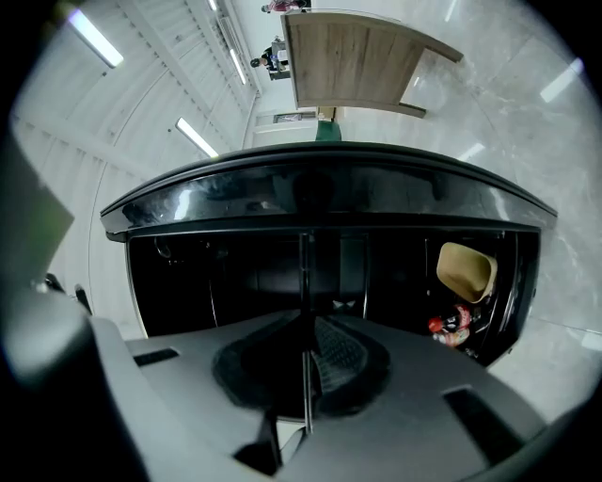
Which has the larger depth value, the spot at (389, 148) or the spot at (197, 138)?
The spot at (197, 138).
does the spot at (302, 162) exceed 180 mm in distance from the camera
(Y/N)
N.
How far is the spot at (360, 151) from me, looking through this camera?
78 mm.
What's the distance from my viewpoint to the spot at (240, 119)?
3204 mm.
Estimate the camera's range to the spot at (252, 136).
3600 mm.
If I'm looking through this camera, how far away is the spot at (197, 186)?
87 mm.
